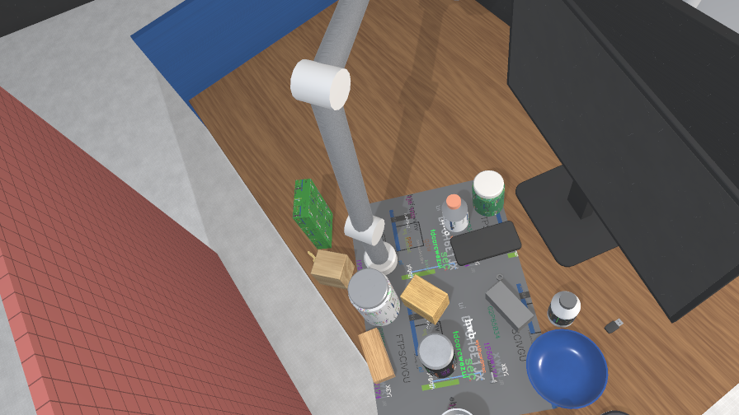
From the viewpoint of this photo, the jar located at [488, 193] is 42.5 inches away.
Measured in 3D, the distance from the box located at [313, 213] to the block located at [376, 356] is 12.6 inches.
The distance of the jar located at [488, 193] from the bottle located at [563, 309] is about 10.8 inches.
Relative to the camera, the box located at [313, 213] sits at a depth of 42.8 inches.
